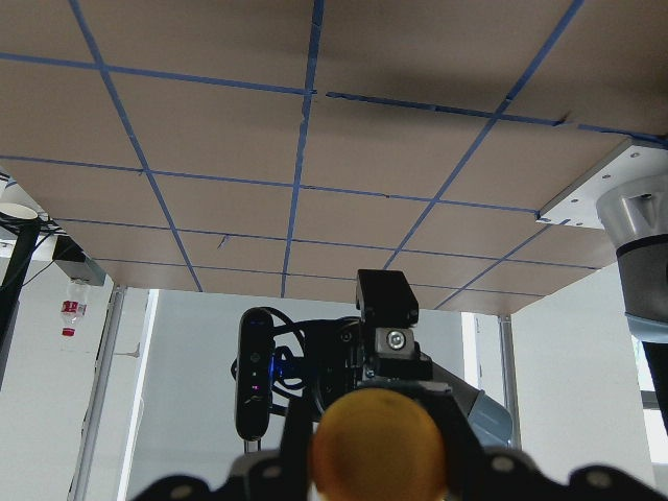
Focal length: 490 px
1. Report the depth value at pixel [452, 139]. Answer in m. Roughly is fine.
0.67 m
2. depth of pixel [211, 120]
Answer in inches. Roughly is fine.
26 in
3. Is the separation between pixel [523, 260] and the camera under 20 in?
no
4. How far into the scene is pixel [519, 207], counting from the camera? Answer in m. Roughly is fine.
0.85 m
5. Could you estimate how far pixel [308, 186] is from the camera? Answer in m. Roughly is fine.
0.81 m
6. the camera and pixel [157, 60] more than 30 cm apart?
yes
